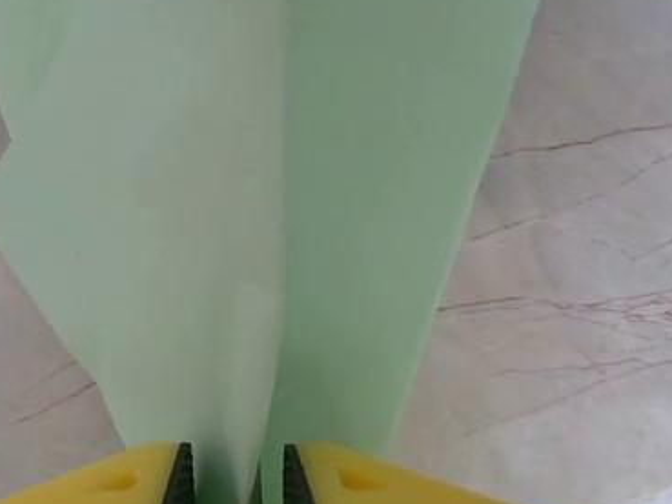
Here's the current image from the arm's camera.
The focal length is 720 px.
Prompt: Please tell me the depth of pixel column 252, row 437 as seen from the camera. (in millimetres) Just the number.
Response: 111

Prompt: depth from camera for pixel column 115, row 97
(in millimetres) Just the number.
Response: 119

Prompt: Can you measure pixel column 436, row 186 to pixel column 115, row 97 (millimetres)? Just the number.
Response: 56

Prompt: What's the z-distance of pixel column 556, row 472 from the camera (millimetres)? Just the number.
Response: 117

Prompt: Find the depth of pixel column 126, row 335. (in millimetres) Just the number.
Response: 117

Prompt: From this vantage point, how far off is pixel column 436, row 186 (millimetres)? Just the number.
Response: 119

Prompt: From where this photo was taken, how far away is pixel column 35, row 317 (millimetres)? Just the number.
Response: 113

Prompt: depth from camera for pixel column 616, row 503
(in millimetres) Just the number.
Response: 117

